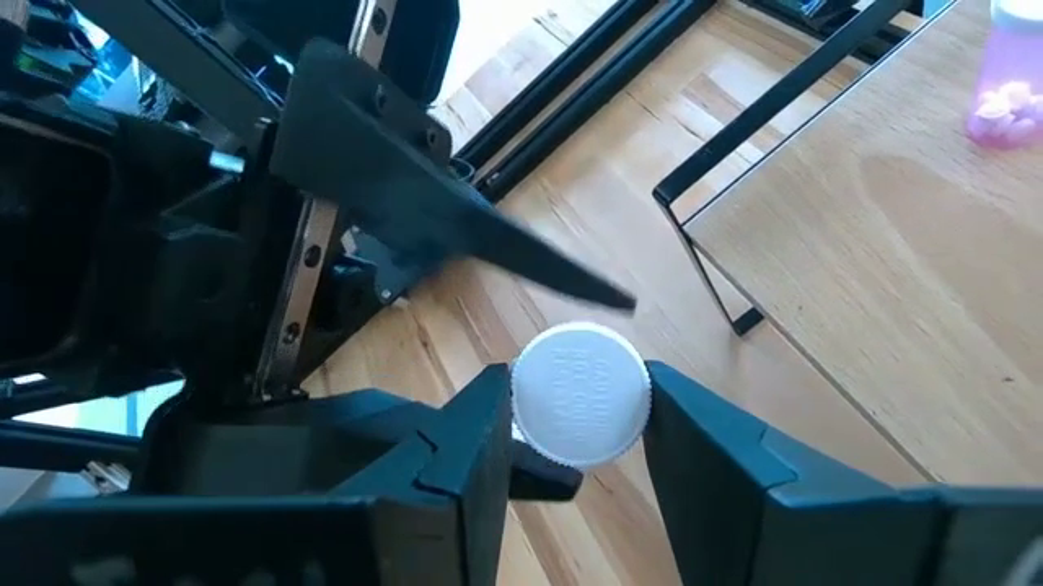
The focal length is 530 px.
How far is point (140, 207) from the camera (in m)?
0.113
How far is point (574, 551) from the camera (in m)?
0.355
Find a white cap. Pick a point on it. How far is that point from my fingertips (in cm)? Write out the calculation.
Where the fingertips would meet: at (582, 383), depth ≈ 10.9 cm
White cap: at (580, 384), depth ≈ 10.0 cm
Forward = object depth − fingertip depth = 10.0 − 10.9 = -0.9 cm
Right of the fingertips ≈ -0.1 cm
Down from the fingertips ≈ -0.1 cm
Straight-line distance = √(forward² + right² + down²) = √((-0.9)² + (-0.1)² + (-0.1)²) = 0.9 cm
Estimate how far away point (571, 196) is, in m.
0.471
